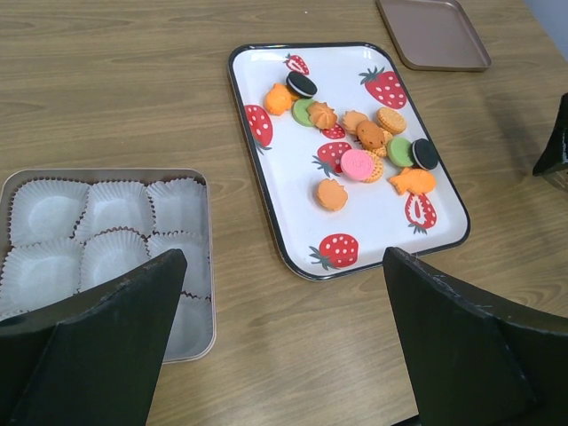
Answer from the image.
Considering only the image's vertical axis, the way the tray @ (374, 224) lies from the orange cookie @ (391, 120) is down.
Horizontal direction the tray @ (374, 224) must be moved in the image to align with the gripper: left.
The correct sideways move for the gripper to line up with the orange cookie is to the right.
